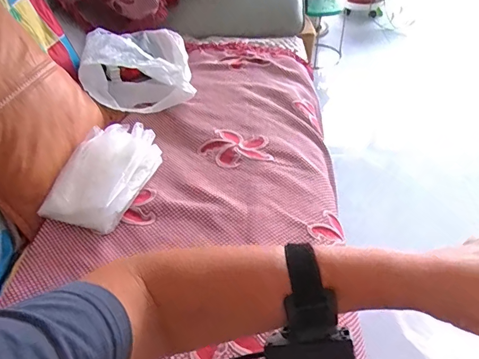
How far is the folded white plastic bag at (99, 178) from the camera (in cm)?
78.9
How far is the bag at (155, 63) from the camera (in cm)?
106.8
